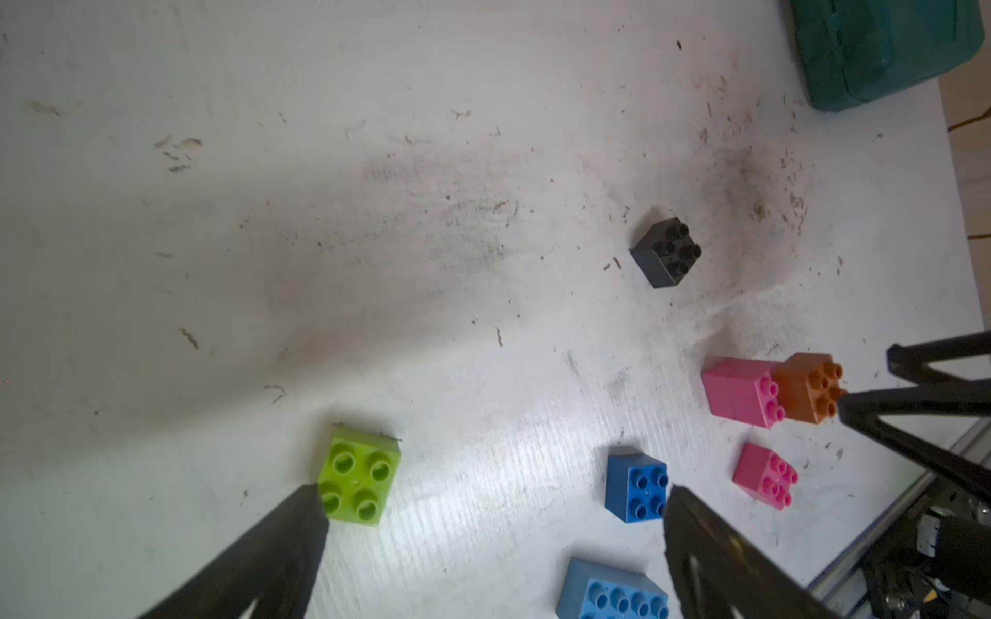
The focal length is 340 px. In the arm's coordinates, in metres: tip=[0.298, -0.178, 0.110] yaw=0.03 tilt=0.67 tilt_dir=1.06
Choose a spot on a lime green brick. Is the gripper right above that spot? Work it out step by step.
Lime green brick: at (363, 458)
Spot straight below the gripper: (426, 427)
Error right in the picture: about -0.031 m
Error up in the picture: about -0.006 m
Picture right, in the arm's axes = (cos(yaw), sin(yaw)) = (cos(0.03), sin(0.03)) = (1.000, 0.030)
Picture up, in the arm's axes = (-sin(yaw), cos(yaw)) = (-0.030, 1.000)
Move = error right * picture right + error up * picture up = -0.031 * (1.000, 0.030) + (-0.006) * (-0.030, 1.000) = (-0.031, -0.007) m
Target = tip + move = (0.298, -0.178) + (-0.031, -0.007) = (0.267, -0.185) m
Distance to move = sqrt((-0.031)^2 + (-0.007)^2) = 0.032 m
Lined up (within 0.02 m)? 0.032 >= 0.02, so no
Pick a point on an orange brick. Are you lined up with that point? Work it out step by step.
Orange brick: at (806, 377)
Spot straight below the gripper: (426, 427)
Error right in the picture: about 0.221 m
Error up in the picture: about 0.021 m
Picture right, in the arm's axes = (cos(yaw), sin(yaw)) = (cos(0.03), sin(0.03)) = (1.000, 0.030)
Picture up, in the arm's axes = (-sin(yaw), cos(yaw)) = (-0.030, 1.000)
Move = error right * picture right + error up * picture up = 0.221 * (1.000, 0.030) + 0.021 * (-0.030, 1.000) = (0.220, 0.028) m
Target = tip + move = (0.298, -0.178) + (0.220, 0.028) = (0.518, -0.150) m
Distance to move = sqrt(0.220^2 + 0.028^2) = 0.222 m
Lined up (within 0.02 m)? 0.222 >= 0.02, so no
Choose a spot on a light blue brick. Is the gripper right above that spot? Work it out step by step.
Light blue brick: at (604, 591)
Spot straight below the gripper: (426, 427)
Error right in the picture: about 0.099 m
Error up in the picture: about -0.091 m
Picture right, in the arm's axes = (cos(yaw), sin(yaw)) = (cos(0.03), sin(0.03)) = (1.000, 0.030)
Picture up, in the arm's axes = (-sin(yaw), cos(yaw)) = (-0.030, 1.000)
Move = error right * picture right + error up * picture up = 0.099 * (1.000, 0.030) + (-0.091) * (-0.030, 1.000) = (0.102, -0.088) m
Target = tip + move = (0.298, -0.178) + (0.102, -0.088) = (0.400, -0.266) m
Distance to move = sqrt(0.102^2 + (-0.088)^2) = 0.135 m
Lined up (within 0.02 m)? 0.135 >= 0.02, so no
